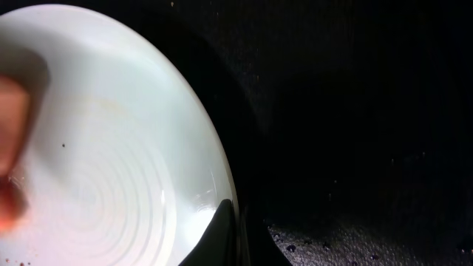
Input: Operator question: how far should I jog the arm left/right and up/down to center on the plate near 123,177? Roughly is fine.
Output: 0.05 m to the left, 0.00 m up
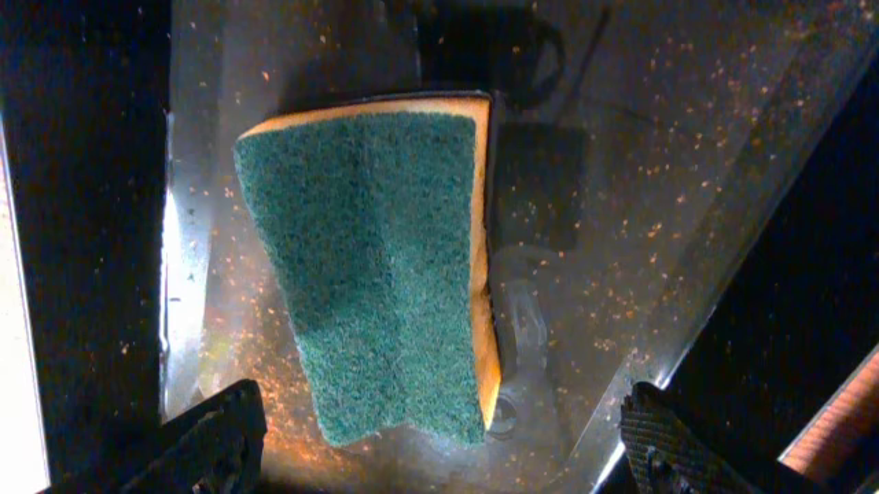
Input: Operator question: how far should I jog the arm left/right and up/down to center on the green sponge near 355,176? Roughly is fine.
Output: 0.02 m to the left, 0.04 m up
